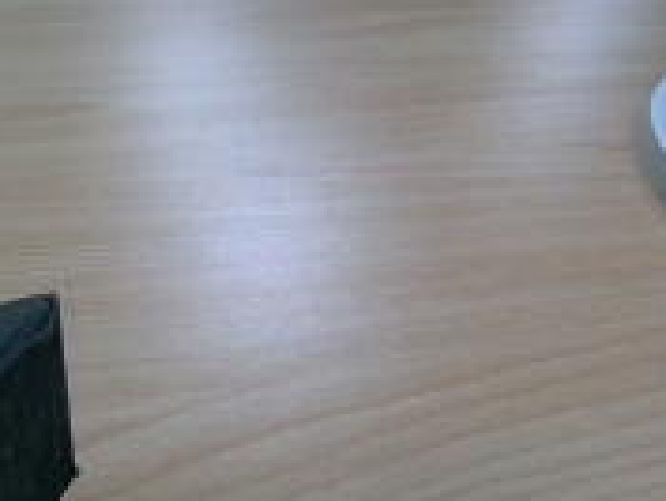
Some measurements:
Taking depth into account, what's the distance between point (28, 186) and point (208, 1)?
17.4 centimeters
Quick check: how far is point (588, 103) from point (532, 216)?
9.5 centimeters
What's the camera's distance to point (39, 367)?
9.2 centimeters
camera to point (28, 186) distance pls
23.9 centimeters
